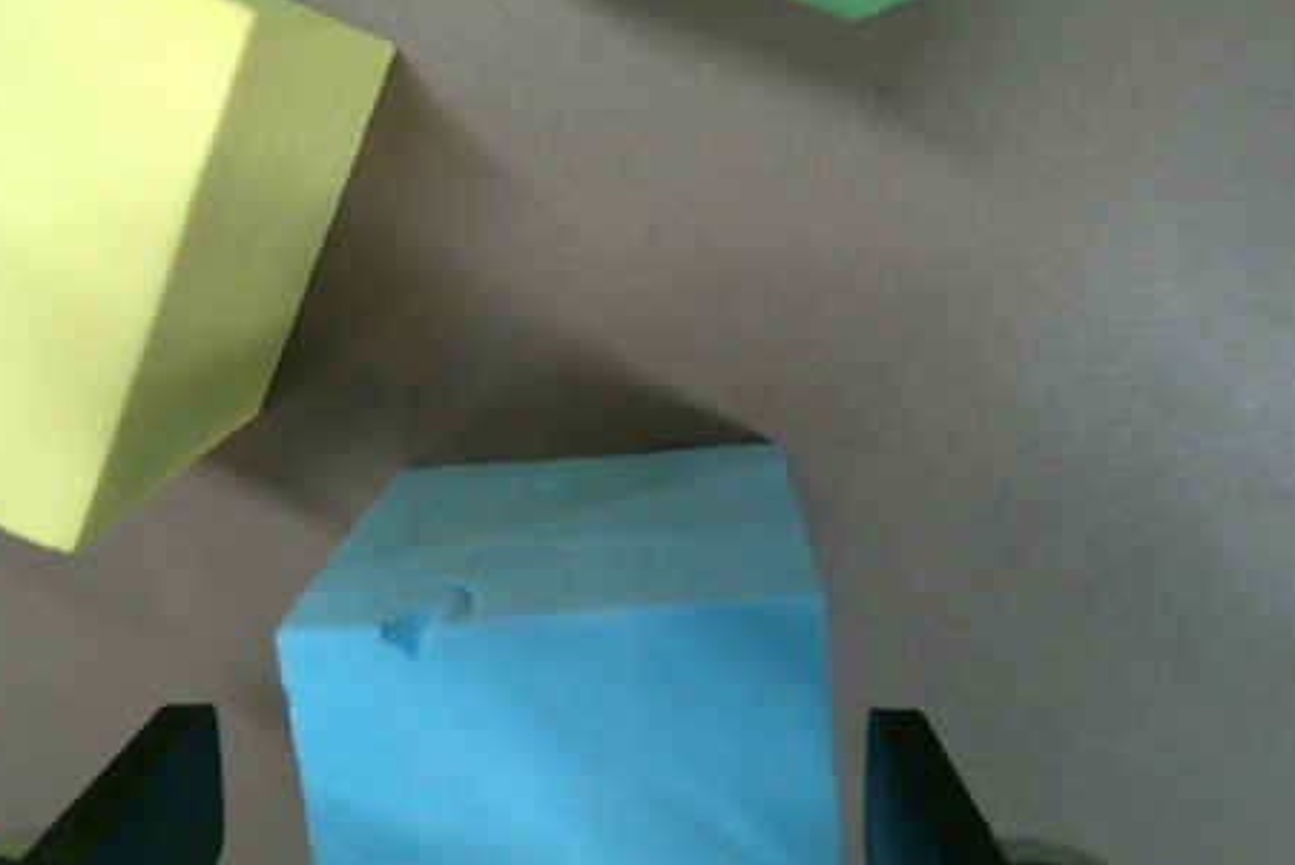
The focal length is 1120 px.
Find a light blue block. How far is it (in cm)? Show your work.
Position in the image: (561, 714)
Edges: (299, 770), (829, 733)
Apparent size = sqrt((829 - 299)^2 + (770 - 733)^2) = 531 px
True size ≈ 5.8 cm
Depth = focal length * true size / apparent size = 1120 * 5.8 / 531 = 12.2 cm
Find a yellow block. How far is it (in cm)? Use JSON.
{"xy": [18, 159], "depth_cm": 11.2}
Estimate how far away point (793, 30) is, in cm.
16.3
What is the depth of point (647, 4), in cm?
16.3
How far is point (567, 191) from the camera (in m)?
0.17
